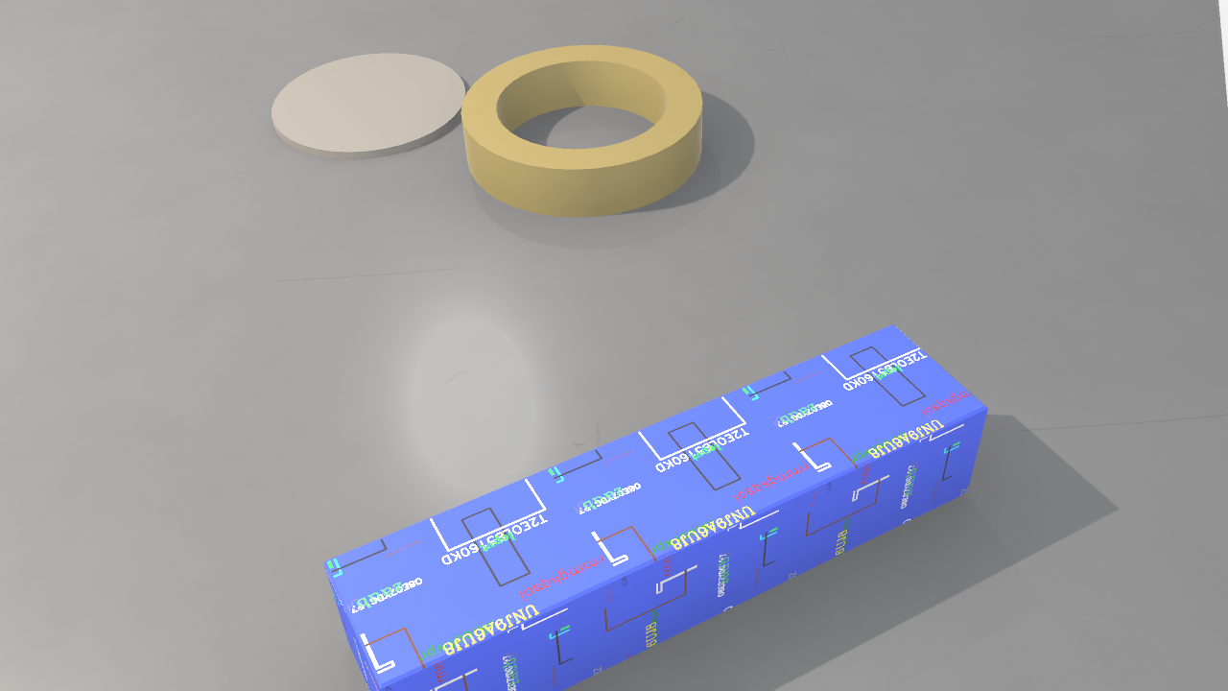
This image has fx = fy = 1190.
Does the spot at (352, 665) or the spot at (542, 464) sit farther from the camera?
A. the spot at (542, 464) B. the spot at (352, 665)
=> A.
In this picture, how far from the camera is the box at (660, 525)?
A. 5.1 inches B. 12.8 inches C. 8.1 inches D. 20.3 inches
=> B.
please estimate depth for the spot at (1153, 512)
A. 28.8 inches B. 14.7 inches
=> B.
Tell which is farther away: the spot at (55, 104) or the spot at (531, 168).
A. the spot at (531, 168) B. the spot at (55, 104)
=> B.
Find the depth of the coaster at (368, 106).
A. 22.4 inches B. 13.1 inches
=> A.
